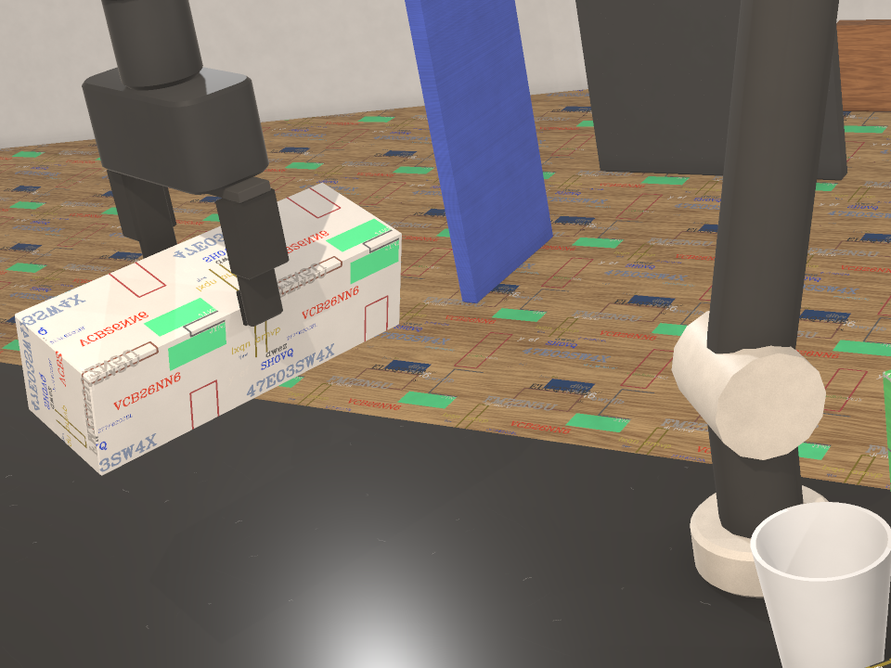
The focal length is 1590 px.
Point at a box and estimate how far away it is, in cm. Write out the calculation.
Position in the image: (190, 333)
Endpoints: (29, 407), (401, 247)
Apparent size = √((401 − 29)² + (407 − 247)²) = 405 px
Real size ≈ 22.9 cm
Distance = focal length × real size ÷ apparent size = 1590 × 22.9 ÷ 405 = 89.9 cm
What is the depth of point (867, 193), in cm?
346.1
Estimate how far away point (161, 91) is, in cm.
82.6
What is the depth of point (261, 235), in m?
0.836
